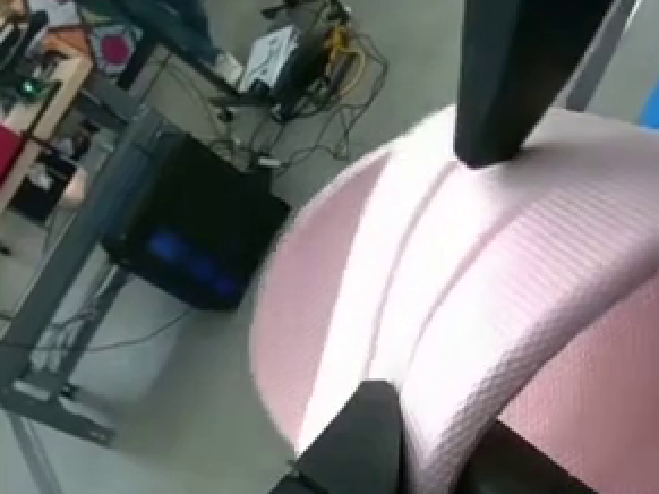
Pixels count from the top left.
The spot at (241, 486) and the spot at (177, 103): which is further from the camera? the spot at (177, 103)
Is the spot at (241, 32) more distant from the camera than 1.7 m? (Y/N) Y
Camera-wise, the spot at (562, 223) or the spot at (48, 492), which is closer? the spot at (562, 223)
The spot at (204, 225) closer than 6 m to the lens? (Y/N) Y
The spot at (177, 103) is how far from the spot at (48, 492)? approximately 1.98 m
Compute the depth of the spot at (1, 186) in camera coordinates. approximately 2.40 m
